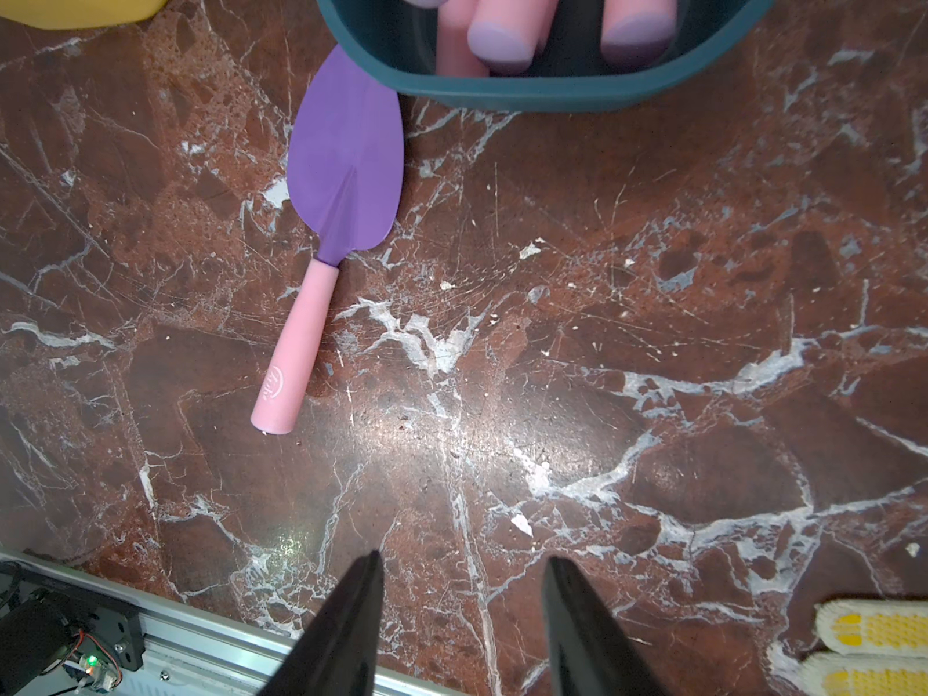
### Quick one: lateral offset from the jaws to the purple shovel in centimeters? Use signs: + is right.
-6.4

### Which direction, left or right, aligns the end effector with the small white logo?
left

### Camera view: the pink handle near (297, 346) left or right of the gripper?
left

### By how much should the gripper move forward to bring its tips level with the pink handle near (297, 346) in centimeters?
14.5

### What is the depth gap between the gripper fingertips and the purple shovel, along the approach direction only in centimeters?
17.6

### Seen from my wrist camera, is the purple shovel above or below my line, and how far in centimeters? Positive means up.
9.1

### How far forward is the small white logo, measured from the fingertips along where the gripper points in centimeters?
13.7

